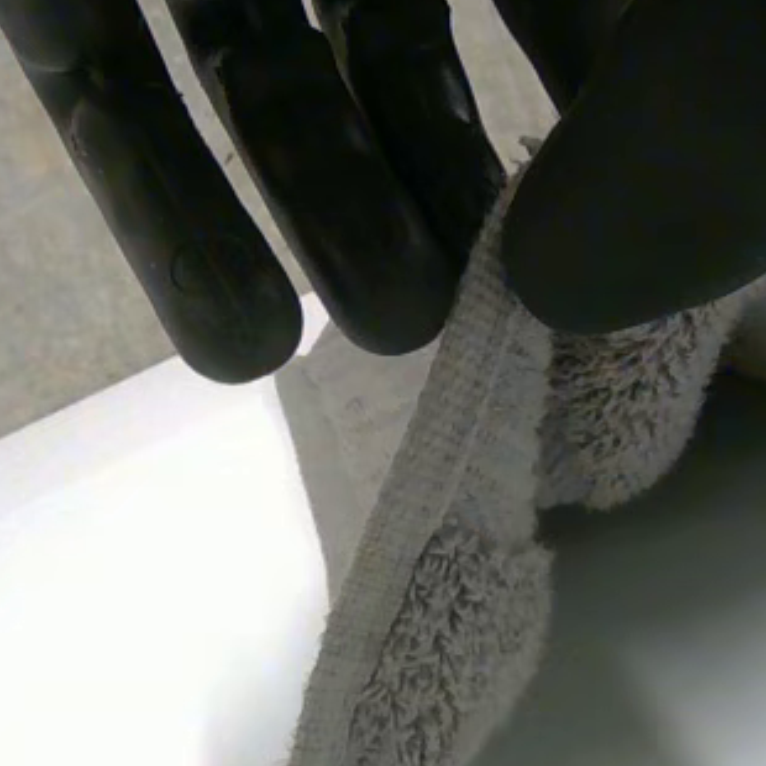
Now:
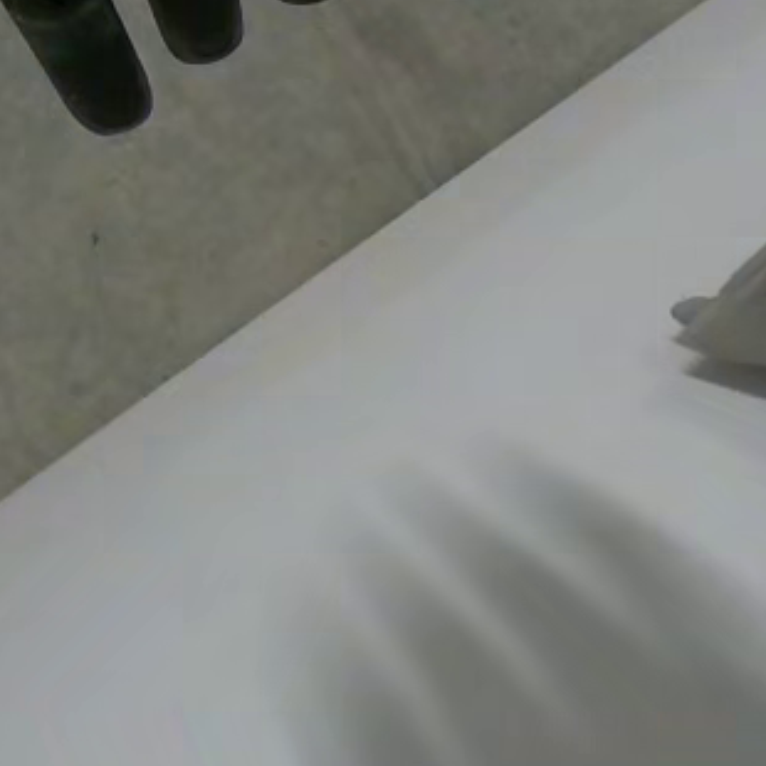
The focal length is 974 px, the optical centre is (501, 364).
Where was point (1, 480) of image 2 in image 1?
[94, 376]
